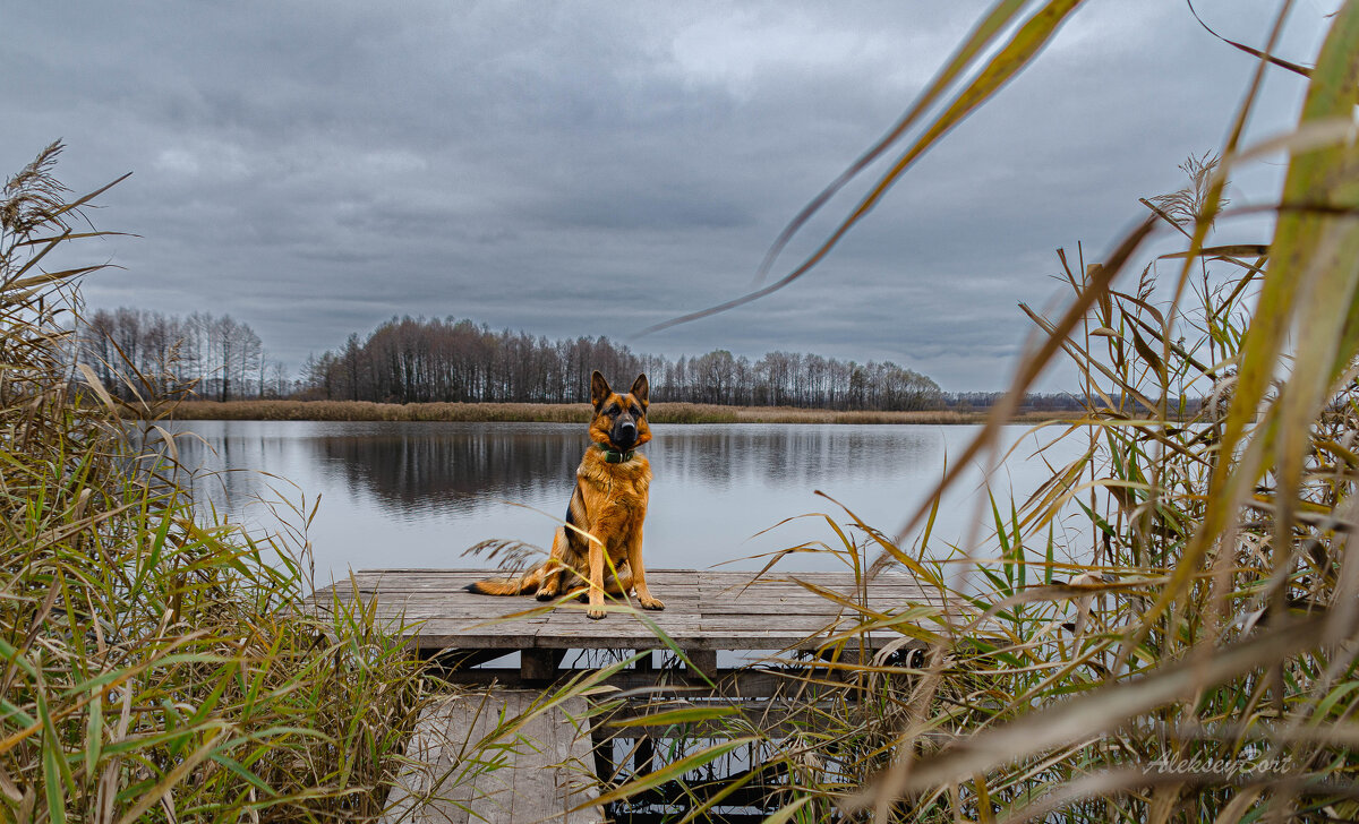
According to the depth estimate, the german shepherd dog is 9.1 feet from the camera.
